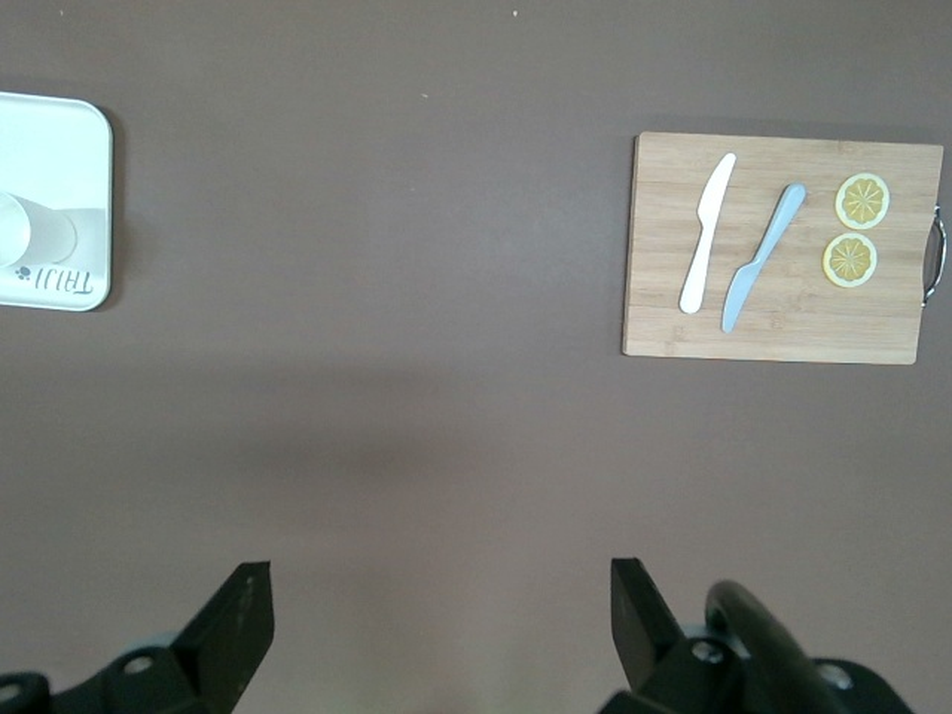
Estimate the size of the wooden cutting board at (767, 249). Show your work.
Real size ~ 33.4 cm
Endpoints: (628, 243), (925, 257)
Size in pixels = sqrt((925 - 628)**2 + (257 - 243)**2) = 297 px
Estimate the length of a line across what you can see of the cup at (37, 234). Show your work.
Real size ~ 5.9 cm
Endpoints: (37, 204), (37, 264)
Size in pixels = 264 - 204 = 60 px
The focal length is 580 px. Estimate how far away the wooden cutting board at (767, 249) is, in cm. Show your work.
Depth = focal length * real size / size in pixels = 580 * 33.4 / 297 = 65.2 cm
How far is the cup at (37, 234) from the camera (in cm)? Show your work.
Depth = focal length * real size / size in pixels = 580 * 5.9 / 60 = 57.0 cm
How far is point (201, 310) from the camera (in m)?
0.63
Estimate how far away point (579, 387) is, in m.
0.65
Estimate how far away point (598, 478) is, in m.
0.66
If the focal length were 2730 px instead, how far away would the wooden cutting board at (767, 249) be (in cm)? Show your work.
Depth = focal length * real size / size in pixels = 2730 * 33.4 / 297 = 307.0 cm
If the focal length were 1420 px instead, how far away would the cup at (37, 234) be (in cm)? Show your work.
Depth = focal length * real size / size in pixels = 1420 * 5.9 / 60 = 139.6 cm
